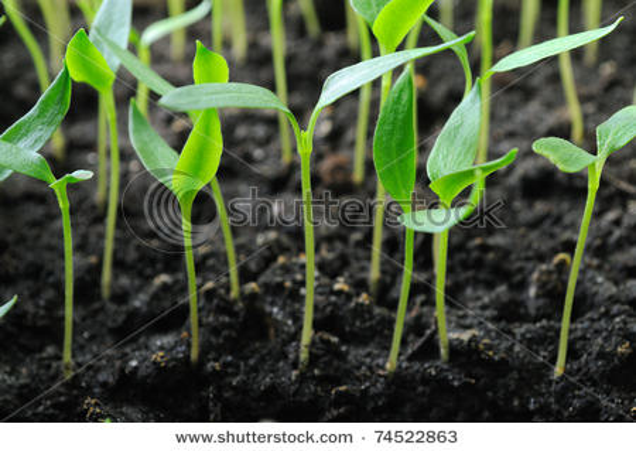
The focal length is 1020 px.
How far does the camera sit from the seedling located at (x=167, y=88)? 6.7 in
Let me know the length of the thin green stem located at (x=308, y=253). 1.5 in
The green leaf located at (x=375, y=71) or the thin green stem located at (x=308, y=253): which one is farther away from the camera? The thin green stem
